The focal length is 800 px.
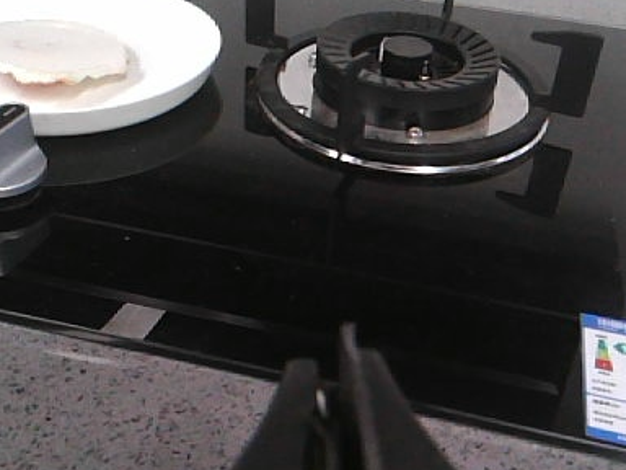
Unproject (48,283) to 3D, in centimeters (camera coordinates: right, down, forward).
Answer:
(-11.1, 2.0, 34.0)

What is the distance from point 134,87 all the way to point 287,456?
0.414 meters

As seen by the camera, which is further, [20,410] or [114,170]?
[114,170]

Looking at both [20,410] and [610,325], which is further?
[610,325]

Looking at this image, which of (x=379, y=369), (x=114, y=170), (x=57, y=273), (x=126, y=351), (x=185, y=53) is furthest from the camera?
(x=185, y=53)

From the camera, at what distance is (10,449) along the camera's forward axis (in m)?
0.280

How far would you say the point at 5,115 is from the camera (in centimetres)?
37.1

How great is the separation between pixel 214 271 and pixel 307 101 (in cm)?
15.1

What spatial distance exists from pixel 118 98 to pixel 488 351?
0.257 metres

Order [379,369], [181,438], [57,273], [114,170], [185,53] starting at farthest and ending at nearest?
1. [185,53]
2. [114,170]
3. [57,273]
4. [181,438]
5. [379,369]

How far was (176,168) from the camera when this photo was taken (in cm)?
41.4

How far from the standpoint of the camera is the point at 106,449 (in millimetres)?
281

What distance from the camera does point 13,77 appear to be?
44.7 cm

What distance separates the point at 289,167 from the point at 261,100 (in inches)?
2.37

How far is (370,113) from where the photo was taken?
44.2cm

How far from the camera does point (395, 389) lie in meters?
0.095

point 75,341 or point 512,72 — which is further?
point 512,72

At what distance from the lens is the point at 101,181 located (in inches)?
15.77

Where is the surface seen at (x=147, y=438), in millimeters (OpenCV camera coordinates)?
(-58, 71, 286)

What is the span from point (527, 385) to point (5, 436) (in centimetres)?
19.0

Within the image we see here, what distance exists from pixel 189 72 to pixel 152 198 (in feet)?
0.371

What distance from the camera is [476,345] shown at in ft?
1.065

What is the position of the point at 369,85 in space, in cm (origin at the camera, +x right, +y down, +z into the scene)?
(3.1, -8.2, 43.5)
